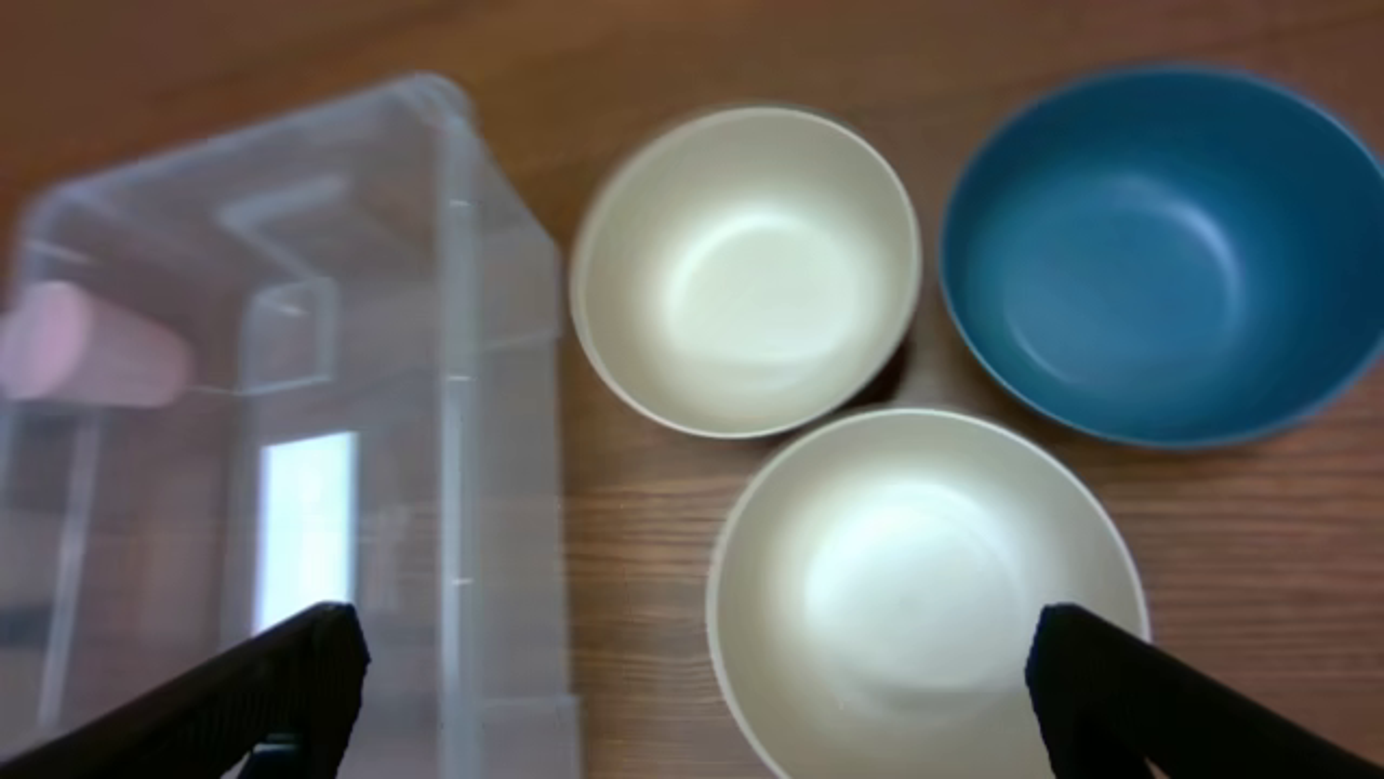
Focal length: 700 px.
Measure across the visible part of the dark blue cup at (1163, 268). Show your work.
Physical size ~ 16.7 cm
Endpoints: (1163, 68), (1163, 446)
Size in pixels = 446 - 68 = 378 px
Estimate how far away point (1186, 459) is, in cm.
32.4
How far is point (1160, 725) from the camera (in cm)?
6.9
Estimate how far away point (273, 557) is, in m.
0.457
